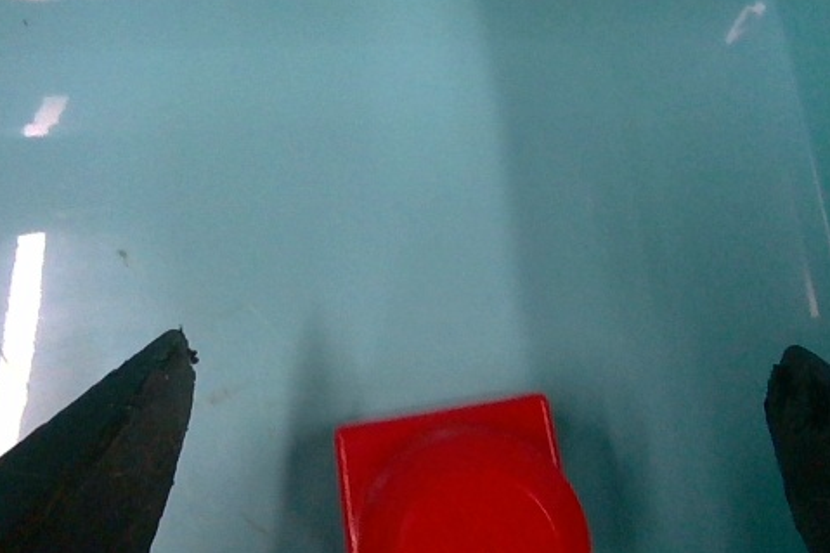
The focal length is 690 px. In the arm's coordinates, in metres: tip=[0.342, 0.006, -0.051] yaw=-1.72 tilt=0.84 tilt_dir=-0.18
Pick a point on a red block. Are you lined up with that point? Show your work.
Red block: pixel (460, 507)
Spot straight below the gripper: (460, 376)
Gap right in the image ≈ -0.002 m
Gap up in the image ≈ -0.022 m
Image right, in the arm's axes = (cos(yaw), sin(yaw)) = (cos(-1.72), sin(-1.72)) = (-0.149, -0.989)
Image up, in the arm's axes = (-sin(yaw), cos(yaw)) = (0.989, -0.149)
Move = gap right × image right + gap up × image up = -0.002 × (-0.149, -0.989) + (-0.022) × (0.989, -0.149) = (-0.021, 0.005) m
Target = tip + move = (0.342, 0.006) + (-0.021, 0.005) = (0.321, 0.011) m
Length of the move = √((-0.021)² + 0.005²) = 0.022 m
Lined up (within 0.02 m)? 0.022 ≥ 0.02, so no
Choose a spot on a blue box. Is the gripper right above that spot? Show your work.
Blue box: pixel (375, 153)
Spot straight below the gripper: (460, 376)
Gap right in the image ≈ -0.018 m
Gap up in the image ≈ 0.045 m
Image right, in the arm's axes = (cos(yaw), sin(yaw)) = (cos(-1.72), sin(-1.72)) = (-0.149, -0.989)
Image up, in the arm's axes = (-sin(yaw), cos(yaw)) = (0.989, -0.149)
Move = gap right × image right + gap up × image up = -0.018 × (-0.149, -0.989) + 0.045 × (0.989, -0.149) = (0.047, 0.011) m
Target = tip + move = (0.342, 0.006) + (0.047, 0.011) = (0.389, 0.017) m
Length of the move = √(0.047² + 0.011²) = 0.048 m
Lined up (within 0.02 m)? 0.048 ≥ 0.02, so no
